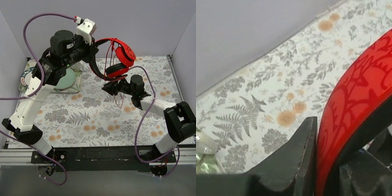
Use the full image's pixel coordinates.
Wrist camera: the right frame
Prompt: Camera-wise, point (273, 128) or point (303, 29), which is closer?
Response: Point (273, 128)

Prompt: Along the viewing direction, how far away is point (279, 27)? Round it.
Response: About 76 centimetres

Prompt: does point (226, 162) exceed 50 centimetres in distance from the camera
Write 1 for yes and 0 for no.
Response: 1

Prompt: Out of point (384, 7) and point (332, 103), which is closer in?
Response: Point (332, 103)

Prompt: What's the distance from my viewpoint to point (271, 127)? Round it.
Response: About 66 centimetres

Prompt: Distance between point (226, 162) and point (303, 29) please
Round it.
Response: About 40 centimetres

